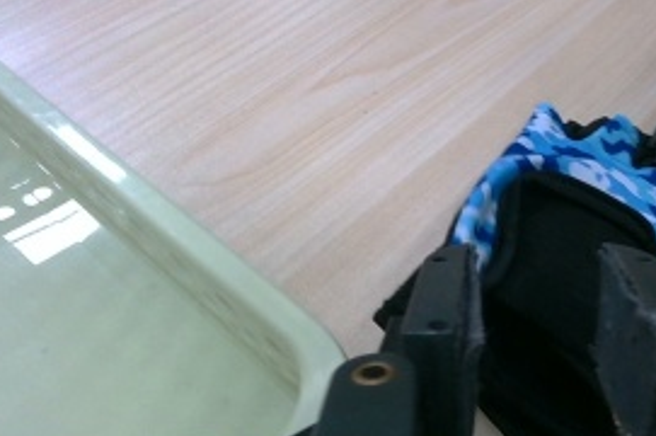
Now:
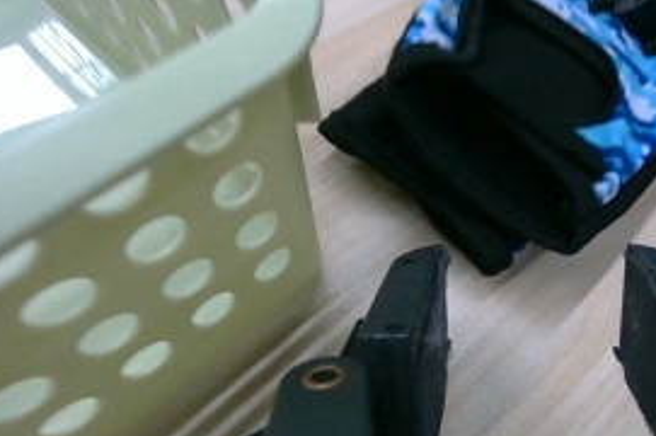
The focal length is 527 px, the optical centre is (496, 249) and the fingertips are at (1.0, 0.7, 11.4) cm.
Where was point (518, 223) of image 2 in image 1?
[553, 422]
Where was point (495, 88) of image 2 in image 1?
[529, 305]
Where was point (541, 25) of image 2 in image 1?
[579, 200]
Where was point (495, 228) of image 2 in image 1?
[534, 429]
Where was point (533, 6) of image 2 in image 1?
[571, 183]
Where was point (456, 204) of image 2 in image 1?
[499, 402]
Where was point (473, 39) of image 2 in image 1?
[510, 239]
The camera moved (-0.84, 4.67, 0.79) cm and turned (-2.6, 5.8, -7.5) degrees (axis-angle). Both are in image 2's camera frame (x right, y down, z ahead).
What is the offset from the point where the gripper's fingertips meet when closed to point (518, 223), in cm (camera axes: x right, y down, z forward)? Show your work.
Same point in image 1: (553, 422)
Lens distortion: small
Corrected for the turn = (553, 422) rotated by (2.6, -5.8, 7.5) degrees = (478, 398)
Parallax in y = 398 - 223 = 175 px
Pixels from centre = 398 - 249 = 149 px
Depth = (focal length * move down - pixels from centre * move ahead) / parallax = (527 * 4.67 - 149 * 0.79) / 175 = (2461.09 - 117.71) / 175 = 2343.38 / 175 = 13.4 cm
Right of the camera = (x - centre x) * depth / focal length = (518 - 496) * 13.4 / 527 = 0.6 cm
Down from the camera = (y - centre y) * depth / focal length = (223 - 249) * 13.4 / 527 = -0.7 cm
From the fingertips = (right, down, depth) - fingertips = (0.6, -0.7, 13.4) - (1.0, 0.7, 11.4) = (-0.4, -1.4, 2.0) cm
Between the fingers? no
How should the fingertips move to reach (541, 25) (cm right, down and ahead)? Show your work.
Same point in image 1: (579, 200)
Lens distortion: small
Corrected for the turn = (579, 200) rotated by (2.6, -5.8, 7.5) degrees = (533, 184)
Parallax in y = 184 - 25 = 159 px
Pixels from centre = 184 - 249 = -65 px
Depth = (focal length * move down - pixels from centre * move ahead) / parallax = (527 * 4.67 - (-65) * 0.79) / 159 = (2461.09 - (-51.35)) / 159 = 2512.44 / 159 = 15.8 cm
Right of the camera = (x - centre x) * depth / focal length = (541 - 496) * 15.8 / 527 = 1.3 cm
Down from the camera = (y - centre y) * depth / focal length = (25 - 249) * 15.8 / 527 = -6.7 cm
From the fingertips = (right, down, depth) - fingertips = (1.3, -6.7, 15.8) - (1.0, 0.7, 11.4) = (0.3, -7.4, 4.4) cm
Between the fingers? no
